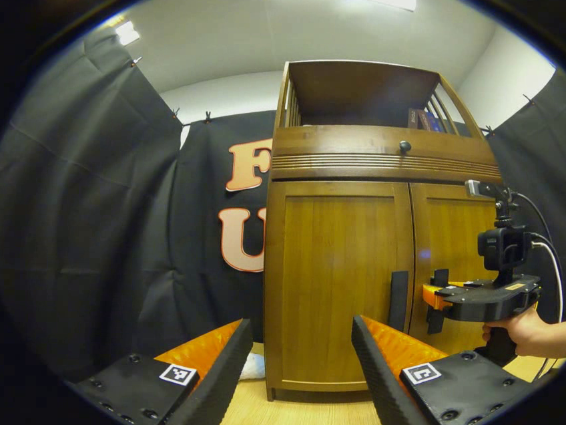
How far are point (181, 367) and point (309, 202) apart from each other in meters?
0.365

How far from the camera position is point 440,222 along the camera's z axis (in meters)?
0.343

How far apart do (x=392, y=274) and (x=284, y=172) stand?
0.303 m

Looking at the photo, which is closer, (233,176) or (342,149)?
(342,149)

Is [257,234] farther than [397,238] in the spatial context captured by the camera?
Yes

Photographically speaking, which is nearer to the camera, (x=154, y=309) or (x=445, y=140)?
(x=445, y=140)

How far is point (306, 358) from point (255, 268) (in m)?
0.559

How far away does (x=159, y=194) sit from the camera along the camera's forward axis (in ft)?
3.057

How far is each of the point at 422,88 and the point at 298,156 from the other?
0.683 meters

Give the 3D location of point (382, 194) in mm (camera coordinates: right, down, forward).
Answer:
(191, -42, 378)

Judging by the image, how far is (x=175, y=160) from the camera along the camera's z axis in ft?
3.573

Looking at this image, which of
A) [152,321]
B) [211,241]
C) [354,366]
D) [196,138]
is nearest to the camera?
[354,366]

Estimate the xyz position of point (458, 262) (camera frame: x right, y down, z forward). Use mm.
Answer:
(352, 111, 311)

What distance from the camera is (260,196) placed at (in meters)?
0.953

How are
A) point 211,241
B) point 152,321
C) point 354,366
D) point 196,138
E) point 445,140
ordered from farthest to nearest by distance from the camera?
point 196,138 → point 211,241 → point 152,321 → point 445,140 → point 354,366

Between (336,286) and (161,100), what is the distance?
4.173 ft

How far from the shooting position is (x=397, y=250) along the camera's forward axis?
35.2 centimetres

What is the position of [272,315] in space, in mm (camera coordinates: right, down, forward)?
(-23, 218, 357)

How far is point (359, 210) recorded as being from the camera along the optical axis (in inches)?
15.06

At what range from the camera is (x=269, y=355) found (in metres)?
0.339

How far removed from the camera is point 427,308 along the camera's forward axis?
30.4 centimetres

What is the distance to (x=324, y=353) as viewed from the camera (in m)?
0.326

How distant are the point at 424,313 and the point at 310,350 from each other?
240 mm
